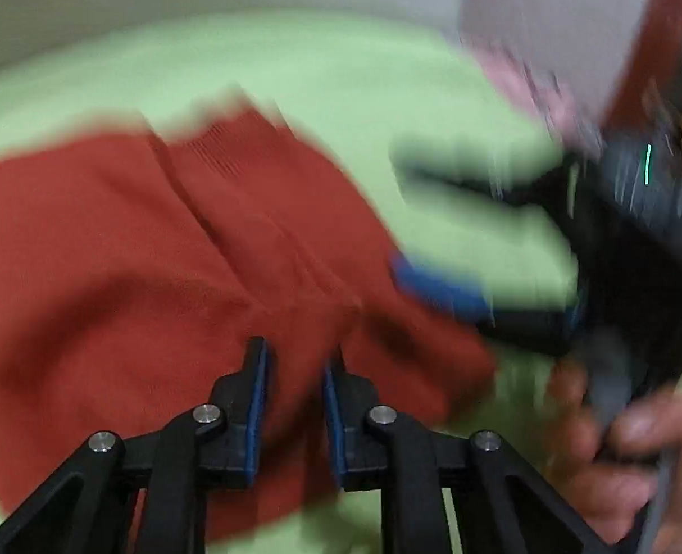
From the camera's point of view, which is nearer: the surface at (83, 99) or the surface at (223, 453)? Checking the surface at (83, 99) against the surface at (223, 453), the one with less depth is the surface at (223, 453).
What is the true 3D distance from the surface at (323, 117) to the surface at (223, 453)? From the surface at (323, 117) to the surface at (223, 453) it is 31.2 cm.
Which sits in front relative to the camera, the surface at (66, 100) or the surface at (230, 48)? Comparing the surface at (66, 100) with the surface at (230, 48), the nearer to the camera is the surface at (66, 100).
